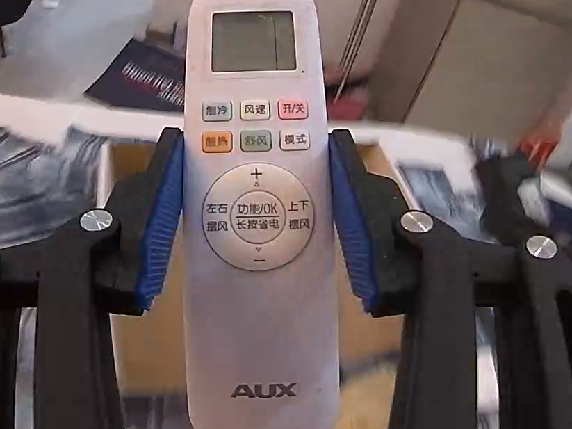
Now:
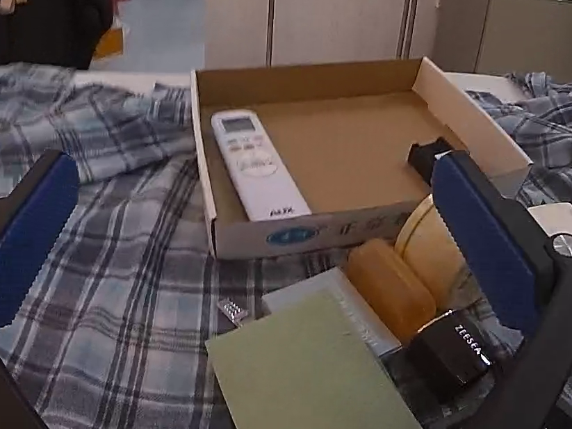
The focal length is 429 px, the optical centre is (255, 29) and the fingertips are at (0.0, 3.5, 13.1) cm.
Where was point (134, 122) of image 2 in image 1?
[38, 201]
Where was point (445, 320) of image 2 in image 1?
out of view
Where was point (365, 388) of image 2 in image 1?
out of view
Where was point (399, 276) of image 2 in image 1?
out of view
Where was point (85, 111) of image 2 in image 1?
out of view
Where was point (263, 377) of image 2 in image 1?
out of view
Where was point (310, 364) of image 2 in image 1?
out of view
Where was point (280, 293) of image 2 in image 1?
out of view
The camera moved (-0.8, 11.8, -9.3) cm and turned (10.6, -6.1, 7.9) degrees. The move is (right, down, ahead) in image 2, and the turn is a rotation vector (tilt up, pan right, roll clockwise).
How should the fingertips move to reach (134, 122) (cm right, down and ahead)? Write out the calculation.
Same point in image 1: (38, 201)
Lens distortion: too large to triangulate
Estimated depth ≈ 35.1 cm
Right of the camera ≈ -10.4 cm
Down from the camera ≈ 7.9 cm
From the fingertips = (right, down, depth) - fingertips = (-10.4, 7.9, 35.1) - (0.0, 3.5, 13.1) = (-10.4, 4.4, 22.0) cm
Would the fingertips close on that exact spot? no
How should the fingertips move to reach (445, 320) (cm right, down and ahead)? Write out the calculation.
Same point in image 1: out of view, so can't triangulate
Estimated depth ≈ 16.2 cm
Right of the camera ≈ 9.5 cm
Down from the camera ≈ 14.5 cm
From the fingertips = (right, down, depth) - fingertips = (9.5, 14.5, 16.2) - (0.0, 3.5, 13.1) = (9.5, 11.0, 3.1) cm
Would the fingertips close on that exact spot? no
